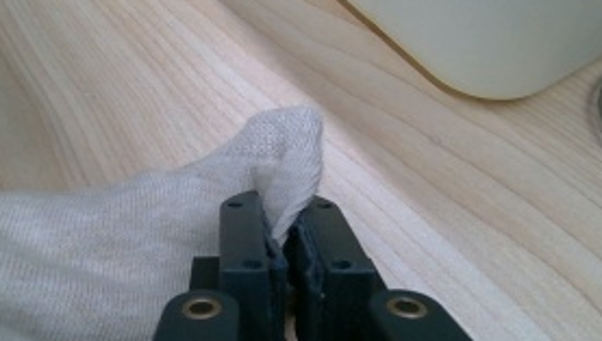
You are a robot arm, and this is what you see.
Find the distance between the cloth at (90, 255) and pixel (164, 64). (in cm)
9.5 cm
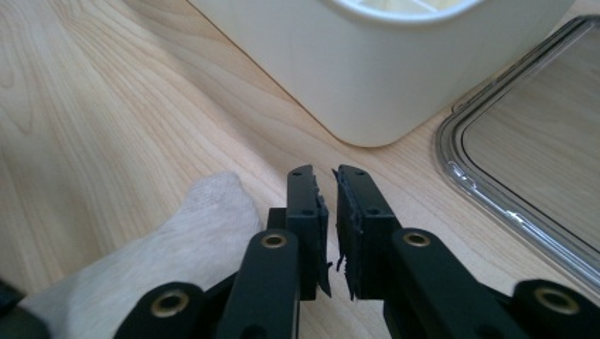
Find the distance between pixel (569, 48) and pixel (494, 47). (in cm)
10.5 cm
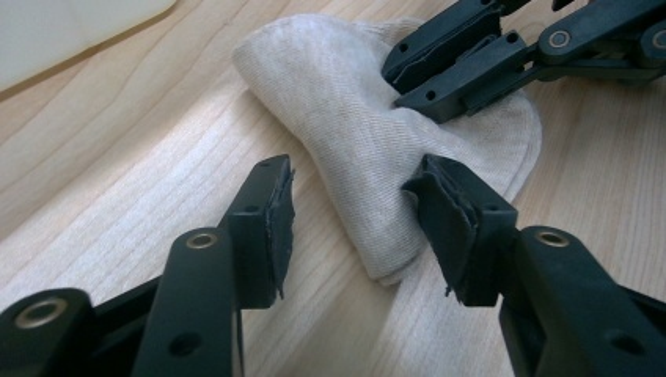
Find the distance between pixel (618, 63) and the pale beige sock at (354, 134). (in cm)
7.8 cm
